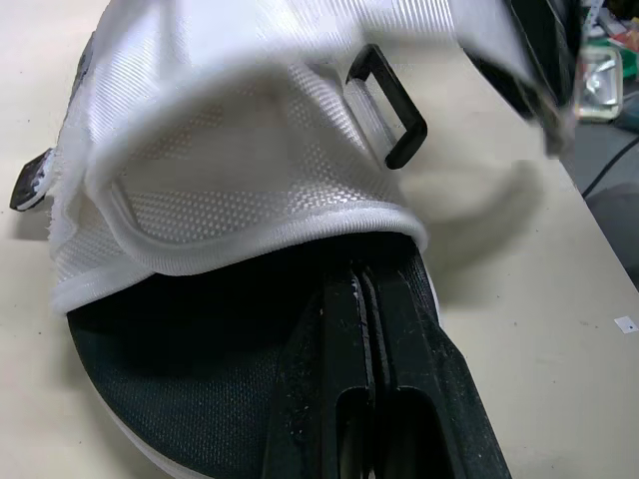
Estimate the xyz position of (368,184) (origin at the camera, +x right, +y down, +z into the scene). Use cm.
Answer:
(1.0, -1.2, 8.7)

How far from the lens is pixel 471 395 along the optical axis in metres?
0.06

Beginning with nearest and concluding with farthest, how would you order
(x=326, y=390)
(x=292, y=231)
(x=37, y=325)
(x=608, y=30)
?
(x=326, y=390) < (x=292, y=231) < (x=37, y=325) < (x=608, y=30)

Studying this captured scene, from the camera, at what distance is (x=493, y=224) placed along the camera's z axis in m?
0.13

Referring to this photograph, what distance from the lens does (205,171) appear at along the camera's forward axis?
8.8 cm

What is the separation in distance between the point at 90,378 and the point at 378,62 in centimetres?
11.4

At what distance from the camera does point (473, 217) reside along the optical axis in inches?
5.27

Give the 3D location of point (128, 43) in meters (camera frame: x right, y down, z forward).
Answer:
(-0.045, -0.046, 0.090)

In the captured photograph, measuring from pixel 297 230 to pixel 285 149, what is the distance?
20mm

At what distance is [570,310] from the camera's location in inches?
4.40

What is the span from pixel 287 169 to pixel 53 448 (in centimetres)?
9.3

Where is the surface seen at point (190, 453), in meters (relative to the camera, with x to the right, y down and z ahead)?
(-0.031, 0.050, 0.090)

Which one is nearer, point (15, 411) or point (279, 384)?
point (279, 384)

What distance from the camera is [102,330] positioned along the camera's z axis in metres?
0.11

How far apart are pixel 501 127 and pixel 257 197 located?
0.12 m

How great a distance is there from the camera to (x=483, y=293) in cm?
11.6

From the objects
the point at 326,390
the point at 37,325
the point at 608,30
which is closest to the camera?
the point at 326,390

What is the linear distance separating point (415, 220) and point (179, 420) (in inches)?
2.97

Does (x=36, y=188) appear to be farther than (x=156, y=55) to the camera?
Yes

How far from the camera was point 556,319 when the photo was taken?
0.11 metres

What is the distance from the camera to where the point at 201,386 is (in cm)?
9.7

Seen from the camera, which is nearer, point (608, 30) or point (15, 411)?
point (15, 411)
